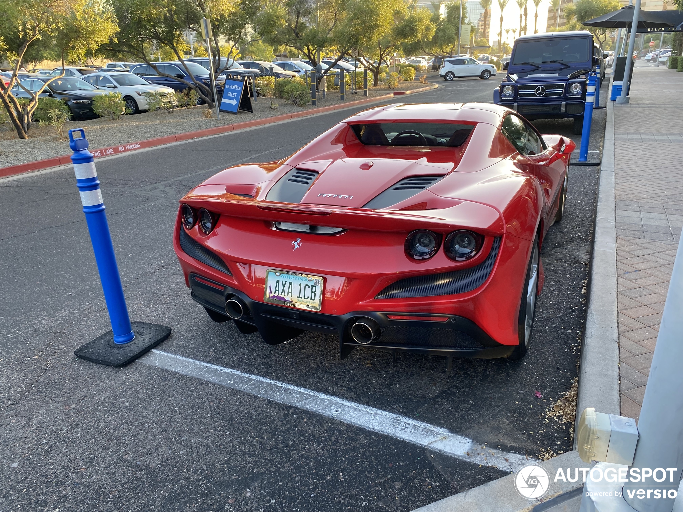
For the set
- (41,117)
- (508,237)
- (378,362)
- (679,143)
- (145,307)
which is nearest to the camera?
(508,237)

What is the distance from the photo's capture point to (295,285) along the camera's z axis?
2.61 metres

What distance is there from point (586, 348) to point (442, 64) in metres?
40.0

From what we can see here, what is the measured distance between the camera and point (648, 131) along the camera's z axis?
1056 centimetres

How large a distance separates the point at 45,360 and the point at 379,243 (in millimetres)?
2318

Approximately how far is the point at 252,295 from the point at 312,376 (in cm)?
65

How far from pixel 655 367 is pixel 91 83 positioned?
19.8 metres

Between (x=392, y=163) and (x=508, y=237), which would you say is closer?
(x=508, y=237)

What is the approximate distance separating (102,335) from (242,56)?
32.5m

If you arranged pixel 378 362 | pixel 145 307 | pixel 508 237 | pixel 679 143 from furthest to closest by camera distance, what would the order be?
pixel 679 143 > pixel 145 307 > pixel 378 362 > pixel 508 237

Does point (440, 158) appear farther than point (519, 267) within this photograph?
Yes

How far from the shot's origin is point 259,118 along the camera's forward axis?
1592 centimetres

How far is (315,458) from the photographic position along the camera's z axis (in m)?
2.38

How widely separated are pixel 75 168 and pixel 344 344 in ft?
5.94

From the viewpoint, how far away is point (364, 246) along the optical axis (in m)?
2.50

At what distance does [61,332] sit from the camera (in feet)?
11.9

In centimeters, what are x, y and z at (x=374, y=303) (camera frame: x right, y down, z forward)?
(16, 23, 247)

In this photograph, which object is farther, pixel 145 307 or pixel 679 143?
pixel 679 143

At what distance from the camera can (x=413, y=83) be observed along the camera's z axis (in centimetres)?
3322

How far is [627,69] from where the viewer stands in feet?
51.3

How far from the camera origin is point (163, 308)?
154 inches

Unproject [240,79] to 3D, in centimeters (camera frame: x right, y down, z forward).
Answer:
(-316, -554, 1625)

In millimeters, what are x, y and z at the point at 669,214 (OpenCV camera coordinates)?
(3323, -422, 5258)
